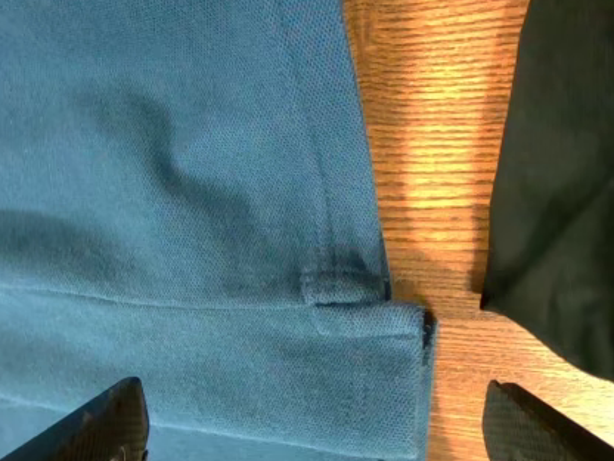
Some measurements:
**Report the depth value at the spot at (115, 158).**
The camera is 7.0 in from the spot at (115, 158).

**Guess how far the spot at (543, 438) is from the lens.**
About 2.8 in from the camera.

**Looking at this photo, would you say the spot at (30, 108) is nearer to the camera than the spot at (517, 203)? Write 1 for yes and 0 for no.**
0

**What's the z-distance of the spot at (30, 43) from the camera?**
Maybe 7.0 in.

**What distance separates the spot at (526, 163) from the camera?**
The camera is 5.5 in from the spot at (526, 163).

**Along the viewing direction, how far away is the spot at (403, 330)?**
That's 6.2 in.

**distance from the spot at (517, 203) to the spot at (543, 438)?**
Straight line: 3.5 in.

